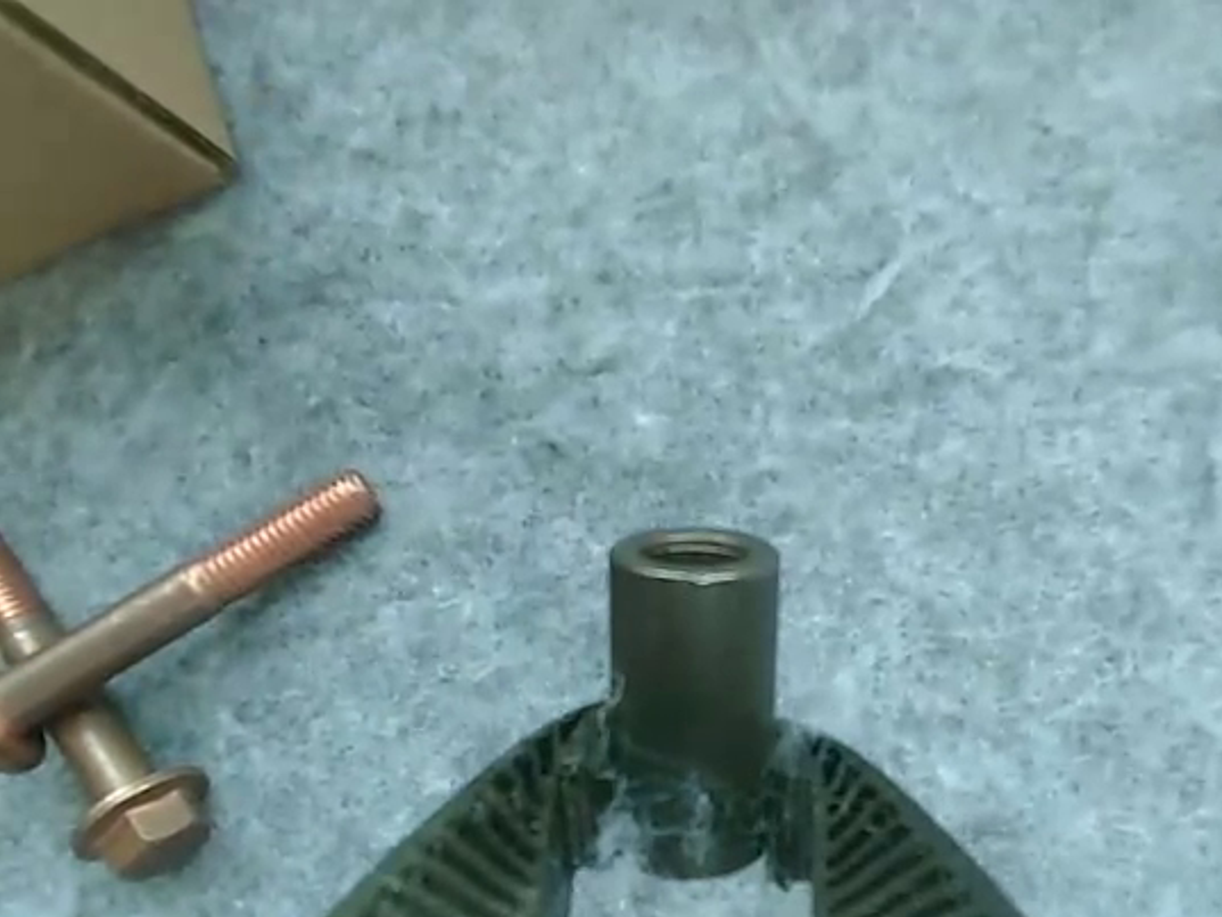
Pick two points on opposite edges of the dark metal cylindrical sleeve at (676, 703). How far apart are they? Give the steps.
Actual size ≈ 1.8 cm
Opposite edges: (613, 703), (774, 703)
Size in pixels = 774 − 613 = 161 px
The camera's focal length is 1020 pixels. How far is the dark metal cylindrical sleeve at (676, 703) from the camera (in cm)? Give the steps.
Depth = focal length × actual size / size in pixels = 1020 × 1.8 / 161 = 11.4 cm
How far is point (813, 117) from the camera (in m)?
0.164
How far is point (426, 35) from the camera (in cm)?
17.7
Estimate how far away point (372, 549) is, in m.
0.170
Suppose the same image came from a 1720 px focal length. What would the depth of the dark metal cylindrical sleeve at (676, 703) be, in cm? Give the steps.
Depth = focal length × actual size / size in pixels = 1720 × 1.8 / 161 = 19.2 cm
